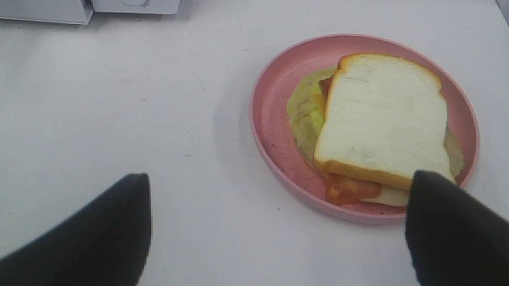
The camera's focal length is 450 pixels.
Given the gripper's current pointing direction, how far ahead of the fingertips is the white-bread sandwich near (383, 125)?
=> 0.240 m
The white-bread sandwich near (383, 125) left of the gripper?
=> No
